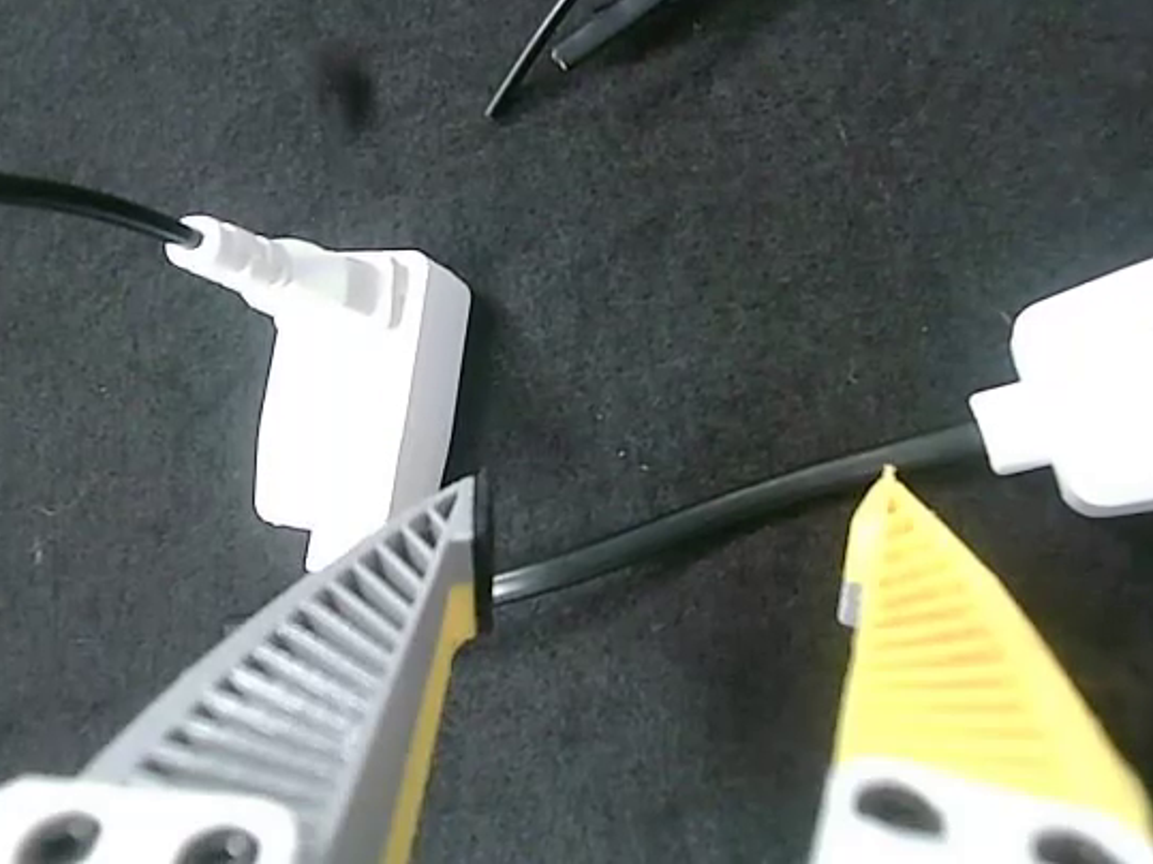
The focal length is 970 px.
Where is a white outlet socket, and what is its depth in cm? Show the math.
Location: (1143, 390)
Endpoints: (1103, 276), (1103, 516)
Apparent size = 516 - 276 = 240 px
Physical size ≈ 3.0 cm
Distance from the camera = focal length × physical size / apparent size = 970 × 3.0 / 240 = 12.1 cm
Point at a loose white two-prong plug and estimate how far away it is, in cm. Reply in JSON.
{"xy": [351, 398], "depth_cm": 16.2}
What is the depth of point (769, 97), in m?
0.168
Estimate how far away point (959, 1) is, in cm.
16.0
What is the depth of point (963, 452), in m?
0.141
